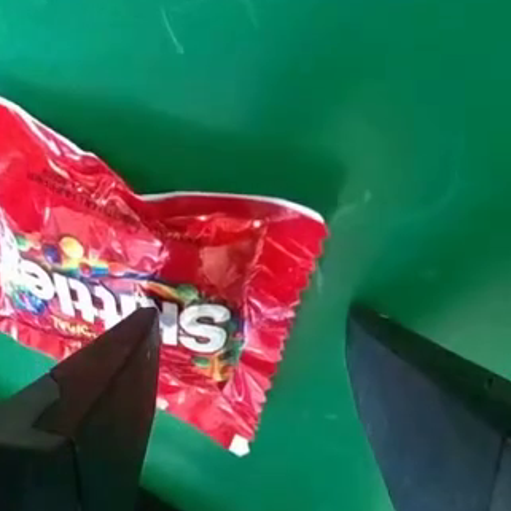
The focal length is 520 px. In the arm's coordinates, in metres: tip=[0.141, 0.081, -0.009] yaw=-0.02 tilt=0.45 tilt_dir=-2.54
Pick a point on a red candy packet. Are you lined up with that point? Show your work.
Red candy packet: at (88, 249)
Going straight down, the gripper lands at: (261, 333)
Error right in the picture ≈ -0.037 m
Error up in the picture ≈ 0.016 m
Picture right, in the arm's axes = (cos(yaw), sin(yaw)) = (cos(-0.02), sin(-0.02)) = (1.000, -0.020)
Picture up, in the arm's axes = (-sin(yaw), cos(yaw)) = (0.020, 1.000)
Move = error right * picture right + error up * picture up = -0.037 * (1.000, -0.020) + 0.016 * (0.020, 1.000) = (-0.037, 0.017) m
Target = tip + move = (0.141, 0.081) + (-0.037, 0.017) = (0.104, 0.098) m
Distance to move = sqrt((-0.037)^2 + 0.017^2) = 0.041 m
Lined up (within 0.02 m)? 0.041 >= 0.02, so no
